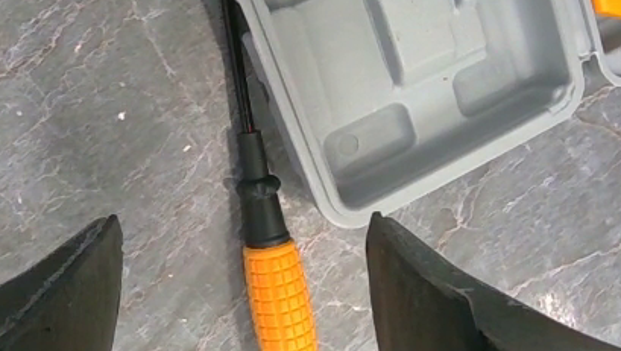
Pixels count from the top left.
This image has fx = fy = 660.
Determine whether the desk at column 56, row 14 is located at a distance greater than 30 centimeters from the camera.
nope
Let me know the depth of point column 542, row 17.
26.1 centimeters
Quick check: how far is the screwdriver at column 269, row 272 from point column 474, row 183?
10.1 centimeters
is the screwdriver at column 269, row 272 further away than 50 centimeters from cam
nope
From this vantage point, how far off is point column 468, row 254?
28.9 centimeters
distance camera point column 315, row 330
24.7 centimeters
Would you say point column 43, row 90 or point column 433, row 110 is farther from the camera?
point column 433, row 110
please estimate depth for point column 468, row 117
26.6 centimeters
